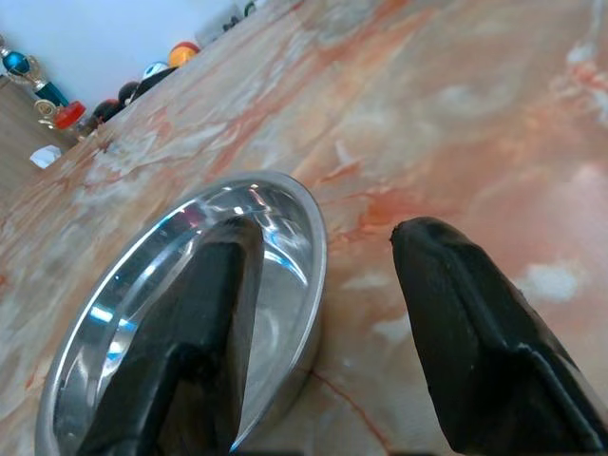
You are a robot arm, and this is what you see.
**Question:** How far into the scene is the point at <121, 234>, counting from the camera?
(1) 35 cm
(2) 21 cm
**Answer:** (1)

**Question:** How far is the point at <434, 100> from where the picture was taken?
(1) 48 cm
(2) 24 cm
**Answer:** (2)

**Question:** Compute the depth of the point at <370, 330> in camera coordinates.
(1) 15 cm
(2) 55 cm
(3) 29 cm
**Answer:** (1)

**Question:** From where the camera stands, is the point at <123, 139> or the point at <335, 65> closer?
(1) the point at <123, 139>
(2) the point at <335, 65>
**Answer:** (2)

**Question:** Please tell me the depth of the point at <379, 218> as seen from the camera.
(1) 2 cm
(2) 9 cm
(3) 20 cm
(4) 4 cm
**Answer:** (3)

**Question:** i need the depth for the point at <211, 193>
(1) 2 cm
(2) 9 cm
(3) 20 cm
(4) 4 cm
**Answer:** (3)

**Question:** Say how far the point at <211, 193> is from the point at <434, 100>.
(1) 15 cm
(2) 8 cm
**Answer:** (1)

